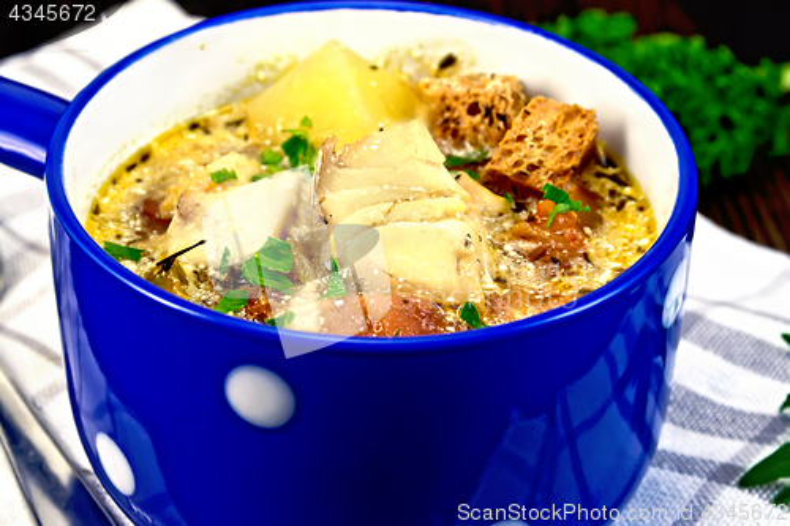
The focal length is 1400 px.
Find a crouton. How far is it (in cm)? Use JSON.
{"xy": [542, 146], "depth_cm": 28.7}
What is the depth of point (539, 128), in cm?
29.1
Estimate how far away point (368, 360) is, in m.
0.209
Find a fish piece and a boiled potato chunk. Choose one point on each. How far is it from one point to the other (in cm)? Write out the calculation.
Fish piece: pixel (408, 210), depth ≈ 25.8 cm
Boiled potato chunk: pixel (332, 98), depth ≈ 30.4 cm
Gap across the image ≈ 3.1 cm
Depth gap = 30.4 - 25.8 = 4.6 cm
Total distance = sqrt(gap across the image^2 + depth gap^2) = sqrt(3.1^2 + 4.6^2) = 5.5 cm
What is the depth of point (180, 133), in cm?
31.1
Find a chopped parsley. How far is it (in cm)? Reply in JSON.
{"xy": [270, 266], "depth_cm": 25.0}
